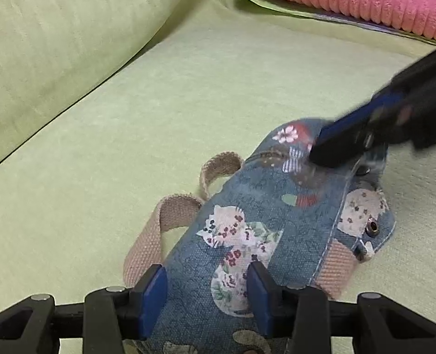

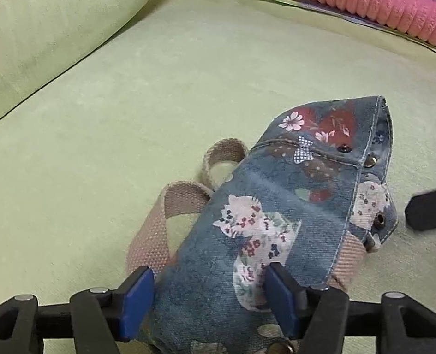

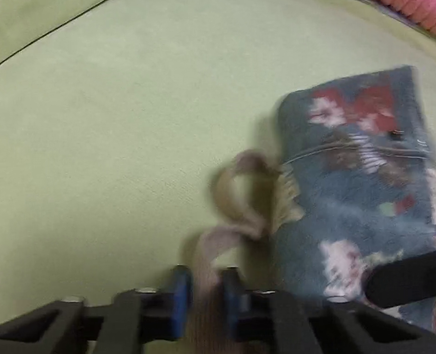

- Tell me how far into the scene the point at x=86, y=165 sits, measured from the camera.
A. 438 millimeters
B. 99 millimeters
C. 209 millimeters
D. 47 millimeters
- C
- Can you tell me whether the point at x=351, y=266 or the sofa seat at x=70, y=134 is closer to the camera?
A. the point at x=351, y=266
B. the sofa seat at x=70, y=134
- A
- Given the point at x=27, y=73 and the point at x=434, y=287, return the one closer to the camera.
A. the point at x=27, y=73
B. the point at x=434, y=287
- B
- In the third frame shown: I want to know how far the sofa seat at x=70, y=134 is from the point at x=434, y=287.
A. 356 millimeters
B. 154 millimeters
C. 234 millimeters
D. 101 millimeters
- C
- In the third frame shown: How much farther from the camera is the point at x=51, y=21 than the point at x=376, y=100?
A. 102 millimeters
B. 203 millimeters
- A
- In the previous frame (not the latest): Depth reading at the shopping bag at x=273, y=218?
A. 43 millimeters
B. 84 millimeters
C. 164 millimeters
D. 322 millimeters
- C
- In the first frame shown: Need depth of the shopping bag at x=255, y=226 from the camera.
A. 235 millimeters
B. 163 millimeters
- B
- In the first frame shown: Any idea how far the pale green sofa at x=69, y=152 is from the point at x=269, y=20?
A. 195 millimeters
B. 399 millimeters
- B
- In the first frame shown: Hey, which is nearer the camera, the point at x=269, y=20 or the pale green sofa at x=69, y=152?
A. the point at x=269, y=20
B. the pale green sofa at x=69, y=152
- B
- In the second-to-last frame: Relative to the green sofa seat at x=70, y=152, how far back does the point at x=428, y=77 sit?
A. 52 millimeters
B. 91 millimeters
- B
